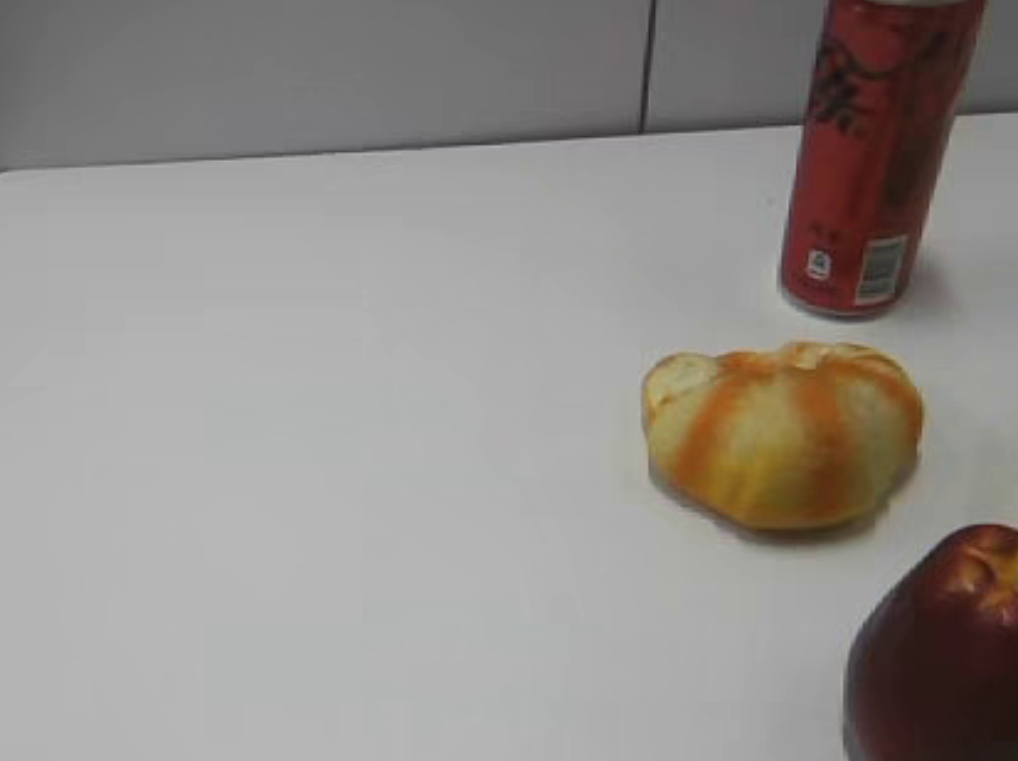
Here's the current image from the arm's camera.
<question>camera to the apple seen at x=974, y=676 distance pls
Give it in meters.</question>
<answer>It's roughly 0.329 m from the lens.</answer>
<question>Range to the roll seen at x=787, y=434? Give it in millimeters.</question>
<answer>Its depth is about 424 mm.</answer>
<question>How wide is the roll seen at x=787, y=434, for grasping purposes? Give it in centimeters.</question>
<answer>Probably around 9.8 cm.</answer>
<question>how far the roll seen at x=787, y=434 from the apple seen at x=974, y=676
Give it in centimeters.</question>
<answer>Somewhere around 12.1 cm.</answer>
